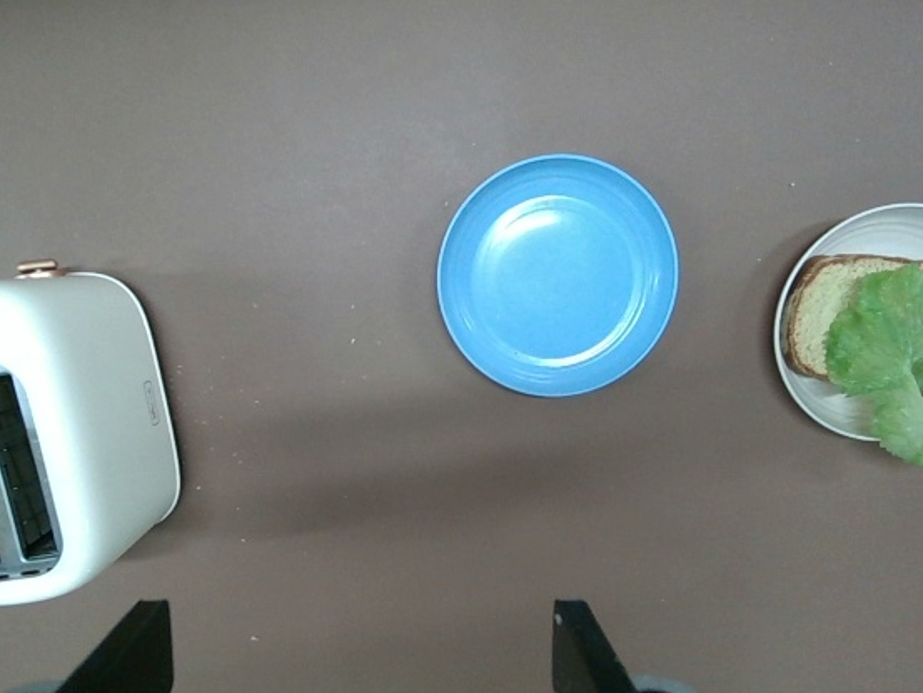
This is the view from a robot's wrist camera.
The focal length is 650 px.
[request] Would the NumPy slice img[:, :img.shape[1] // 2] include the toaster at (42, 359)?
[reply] Yes
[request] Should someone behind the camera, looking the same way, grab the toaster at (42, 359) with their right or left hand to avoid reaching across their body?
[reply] Left
